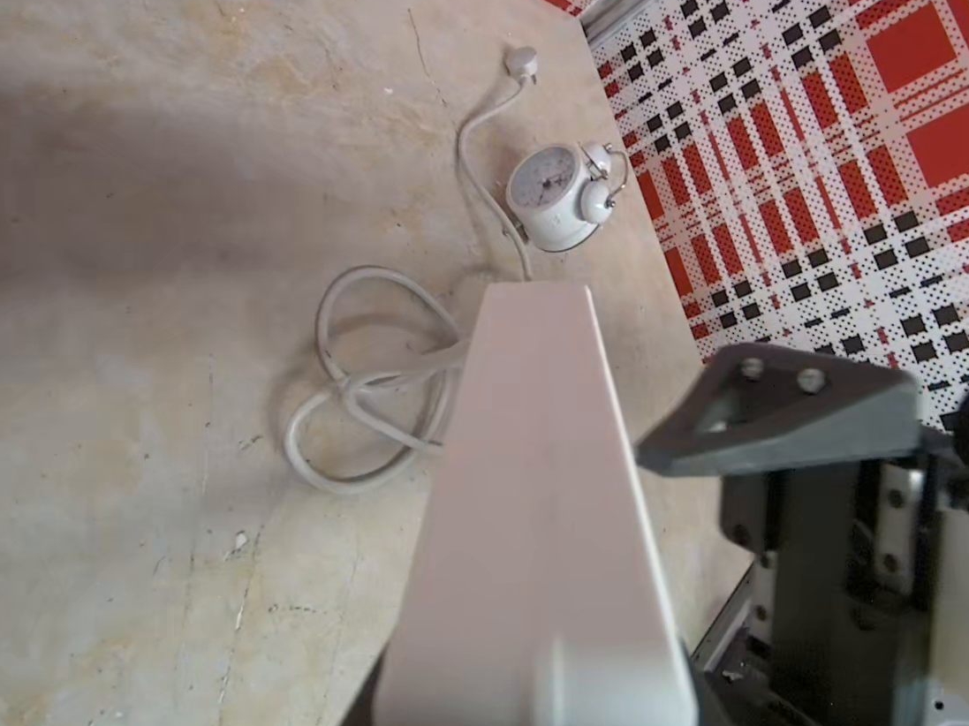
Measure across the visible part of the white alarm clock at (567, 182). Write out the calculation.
Real size ≈ 8.4 cm
Opposite edges: (545, 147), (596, 228)
Size in the image = √((596 − 545)² + (228 − 147)²) = 96 px
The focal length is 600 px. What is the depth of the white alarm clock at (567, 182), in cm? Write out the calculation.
Depth = focal length × real size ÷ size in the image = 600 × 8.4 ÷ 96 = 52.5 cm
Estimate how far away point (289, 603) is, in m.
0.301
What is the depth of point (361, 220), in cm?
41.9
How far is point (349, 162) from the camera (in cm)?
42.9
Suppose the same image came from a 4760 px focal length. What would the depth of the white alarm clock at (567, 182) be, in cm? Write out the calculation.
Depth = focal length × real size ÷ size in the image = 4760 × 8.4 ÷ 96 = 416.5 cm
